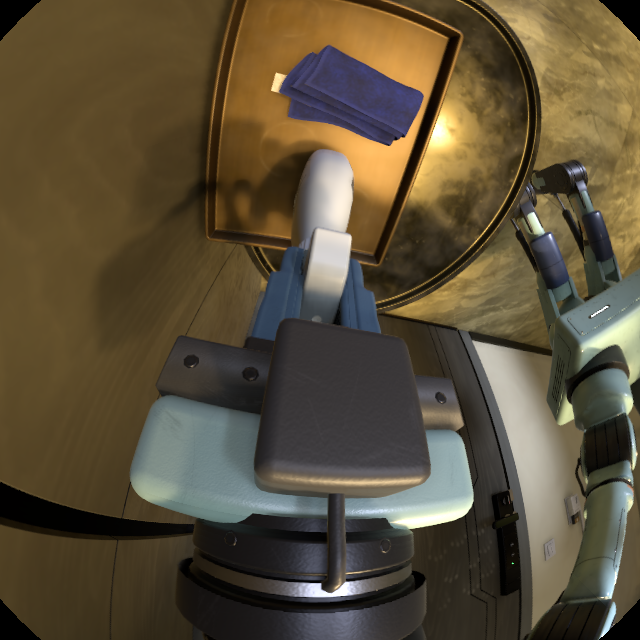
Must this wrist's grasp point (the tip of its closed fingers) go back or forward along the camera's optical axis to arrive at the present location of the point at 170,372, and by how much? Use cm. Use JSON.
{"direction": "back", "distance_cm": 9.4}

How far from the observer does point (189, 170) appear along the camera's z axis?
22.8 centimetres

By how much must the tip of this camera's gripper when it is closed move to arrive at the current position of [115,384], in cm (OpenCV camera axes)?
(-17.9, 8.6, 1.4)

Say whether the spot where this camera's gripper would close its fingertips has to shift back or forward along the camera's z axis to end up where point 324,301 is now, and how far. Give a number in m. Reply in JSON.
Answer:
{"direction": "back", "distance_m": 0.034}

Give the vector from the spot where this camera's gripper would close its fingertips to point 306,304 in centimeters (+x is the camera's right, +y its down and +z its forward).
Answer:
(-0.6, 2.2, -3.3)

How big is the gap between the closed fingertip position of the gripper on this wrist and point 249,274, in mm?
674

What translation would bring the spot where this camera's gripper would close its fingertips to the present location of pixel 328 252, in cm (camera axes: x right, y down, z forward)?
(0.4, -0.1, -4.1)

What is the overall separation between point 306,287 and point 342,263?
20mm

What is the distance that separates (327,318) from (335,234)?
4.1 centimetres

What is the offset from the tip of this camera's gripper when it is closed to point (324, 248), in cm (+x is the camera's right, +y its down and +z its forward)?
(0.3, -0.3, -4.1)

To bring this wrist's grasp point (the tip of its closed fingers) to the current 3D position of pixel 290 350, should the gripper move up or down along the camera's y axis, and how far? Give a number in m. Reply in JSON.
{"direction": "down", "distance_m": 0.036}

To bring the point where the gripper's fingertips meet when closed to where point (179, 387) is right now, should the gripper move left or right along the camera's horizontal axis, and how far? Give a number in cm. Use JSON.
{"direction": "left", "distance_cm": 3.7}

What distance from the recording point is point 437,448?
6.2 cm

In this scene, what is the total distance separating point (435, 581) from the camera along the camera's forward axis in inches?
16.16

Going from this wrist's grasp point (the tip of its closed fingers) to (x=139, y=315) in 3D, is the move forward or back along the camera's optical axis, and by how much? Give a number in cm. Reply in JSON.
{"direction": "forward", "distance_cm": 4.8}

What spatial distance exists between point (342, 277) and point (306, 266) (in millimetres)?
18

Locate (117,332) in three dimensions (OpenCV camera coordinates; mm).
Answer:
(-171, 11, 169)

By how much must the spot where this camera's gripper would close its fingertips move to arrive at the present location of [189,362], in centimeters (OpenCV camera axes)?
(-3.6, 4.2, -9.0)

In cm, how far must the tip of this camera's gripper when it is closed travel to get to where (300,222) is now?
5.5

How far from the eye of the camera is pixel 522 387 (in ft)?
3.537
